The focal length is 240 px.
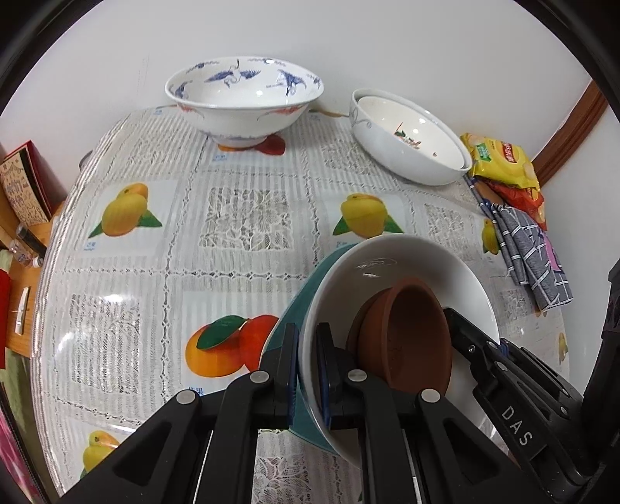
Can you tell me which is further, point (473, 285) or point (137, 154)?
point (137, 154)

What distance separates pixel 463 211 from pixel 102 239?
453 millimetres

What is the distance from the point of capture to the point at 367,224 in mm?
232

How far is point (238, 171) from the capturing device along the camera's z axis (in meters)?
0.232

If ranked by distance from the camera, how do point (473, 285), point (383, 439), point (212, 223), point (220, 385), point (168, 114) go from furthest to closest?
point (168, 114) > point (212, 223) > point (220, 385) > point (473, 285) > point (383, 439)

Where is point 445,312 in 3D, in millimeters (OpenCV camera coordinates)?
(87, 26, 130)

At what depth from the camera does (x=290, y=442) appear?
0.141 m

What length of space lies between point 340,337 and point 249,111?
19.3 centimetres

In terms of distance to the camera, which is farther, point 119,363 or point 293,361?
point 119,363

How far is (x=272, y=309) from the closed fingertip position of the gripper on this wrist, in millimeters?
57

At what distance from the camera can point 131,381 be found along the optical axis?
0.130m

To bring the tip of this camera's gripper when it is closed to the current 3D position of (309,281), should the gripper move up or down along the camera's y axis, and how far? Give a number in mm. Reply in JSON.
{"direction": "up", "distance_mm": 28}

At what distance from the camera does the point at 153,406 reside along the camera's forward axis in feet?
0.417

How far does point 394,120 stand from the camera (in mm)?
323

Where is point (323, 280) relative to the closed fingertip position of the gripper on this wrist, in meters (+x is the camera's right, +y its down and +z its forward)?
(0.007, -0.030, -0.032)

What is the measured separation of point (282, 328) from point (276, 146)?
0.747 feet

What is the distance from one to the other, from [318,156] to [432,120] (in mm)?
235

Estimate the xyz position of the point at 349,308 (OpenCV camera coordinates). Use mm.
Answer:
(23, 20, 125)

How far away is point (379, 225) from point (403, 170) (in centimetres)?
8.9

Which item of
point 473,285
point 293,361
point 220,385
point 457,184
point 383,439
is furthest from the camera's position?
point 457,184

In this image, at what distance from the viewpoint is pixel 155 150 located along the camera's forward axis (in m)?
0.222

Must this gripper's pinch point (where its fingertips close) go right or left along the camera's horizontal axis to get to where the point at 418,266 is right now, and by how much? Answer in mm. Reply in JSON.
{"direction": "right", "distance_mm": 68}

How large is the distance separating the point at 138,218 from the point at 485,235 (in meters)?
0.456

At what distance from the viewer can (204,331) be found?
0.162 meters

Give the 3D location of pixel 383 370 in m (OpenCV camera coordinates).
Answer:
(0.031, 0.039, 0.085)

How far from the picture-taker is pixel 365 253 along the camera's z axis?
0.382 feet

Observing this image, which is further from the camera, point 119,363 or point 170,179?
point 170,179
